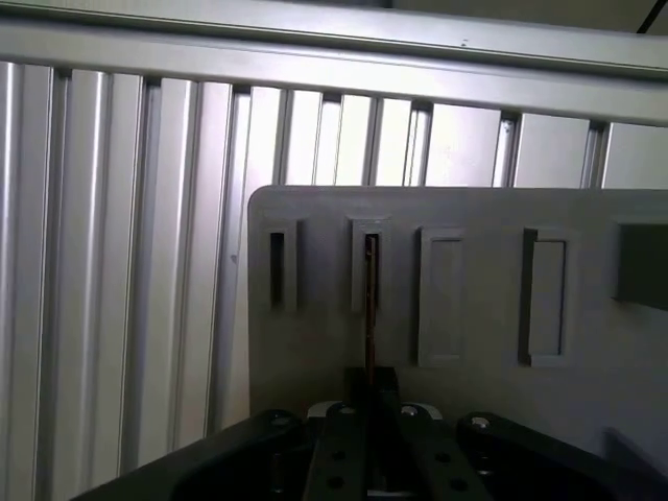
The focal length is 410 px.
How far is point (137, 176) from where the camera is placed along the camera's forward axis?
0.184 metres

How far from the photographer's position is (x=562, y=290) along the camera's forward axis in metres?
0.171

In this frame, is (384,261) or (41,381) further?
(41,381)

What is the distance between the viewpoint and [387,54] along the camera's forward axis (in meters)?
0.181

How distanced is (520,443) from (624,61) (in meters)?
0.169

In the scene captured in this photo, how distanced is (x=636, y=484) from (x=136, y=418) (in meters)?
0.192

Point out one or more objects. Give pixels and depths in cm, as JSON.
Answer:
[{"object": "grey holder", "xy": [470, 219], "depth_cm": 17.4}, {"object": "memory stick", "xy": [371, 303], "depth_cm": 16.9}]

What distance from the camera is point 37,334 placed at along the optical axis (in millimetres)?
189

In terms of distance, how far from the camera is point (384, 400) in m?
0.131

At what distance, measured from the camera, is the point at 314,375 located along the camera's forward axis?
7.05 inches

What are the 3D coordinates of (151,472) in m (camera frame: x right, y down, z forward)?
(-0.038, 0.045, 0.084)

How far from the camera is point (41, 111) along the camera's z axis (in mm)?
181

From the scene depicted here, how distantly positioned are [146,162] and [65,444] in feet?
0.454

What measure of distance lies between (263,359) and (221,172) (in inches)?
3.31

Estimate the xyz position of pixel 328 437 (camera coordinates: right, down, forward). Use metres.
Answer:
(-0.002, 0.046, 0.103)

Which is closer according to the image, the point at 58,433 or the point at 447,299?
the point at 447,299

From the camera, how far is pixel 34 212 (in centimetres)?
18.4
